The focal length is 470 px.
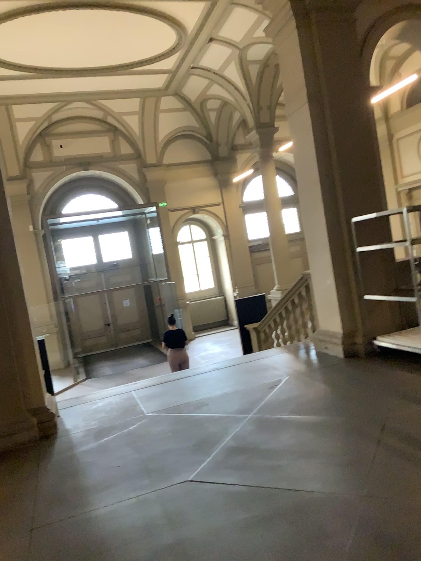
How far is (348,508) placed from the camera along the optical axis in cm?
255

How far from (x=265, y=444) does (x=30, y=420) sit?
231cm

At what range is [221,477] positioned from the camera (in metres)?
3.11

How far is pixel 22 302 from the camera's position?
4.64 meters

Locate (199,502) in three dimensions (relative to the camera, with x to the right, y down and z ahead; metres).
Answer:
(-0.07, 1.36, 2.85)

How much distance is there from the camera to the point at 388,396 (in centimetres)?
406

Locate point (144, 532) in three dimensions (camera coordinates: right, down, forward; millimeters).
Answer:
(-375, 1429, 2631)

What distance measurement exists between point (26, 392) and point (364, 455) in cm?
313

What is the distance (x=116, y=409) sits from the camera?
497cm

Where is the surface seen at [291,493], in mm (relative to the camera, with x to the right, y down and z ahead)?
(479, 1279, 2787)

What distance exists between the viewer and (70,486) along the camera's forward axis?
335cm

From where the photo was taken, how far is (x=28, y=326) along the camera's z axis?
472cm

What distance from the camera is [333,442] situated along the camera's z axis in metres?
3.37

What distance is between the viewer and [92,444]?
4.08 metres
